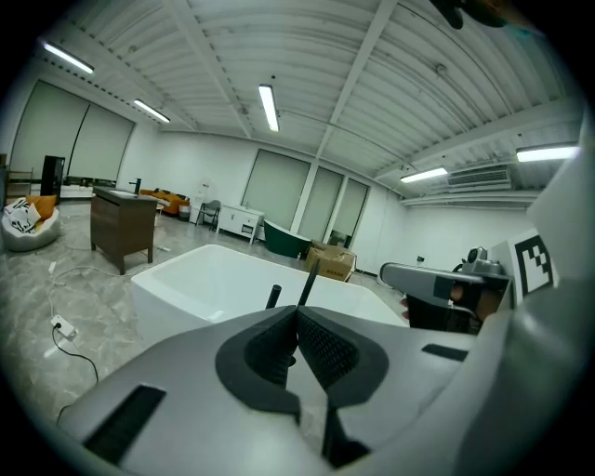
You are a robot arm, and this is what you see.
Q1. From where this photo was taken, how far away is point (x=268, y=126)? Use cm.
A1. 282.8

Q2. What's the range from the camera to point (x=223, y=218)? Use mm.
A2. 3212

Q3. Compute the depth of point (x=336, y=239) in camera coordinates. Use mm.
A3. 3978

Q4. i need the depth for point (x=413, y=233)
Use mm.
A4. 3315

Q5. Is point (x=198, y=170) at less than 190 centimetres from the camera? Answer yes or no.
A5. No

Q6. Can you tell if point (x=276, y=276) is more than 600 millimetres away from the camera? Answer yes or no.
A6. Yes

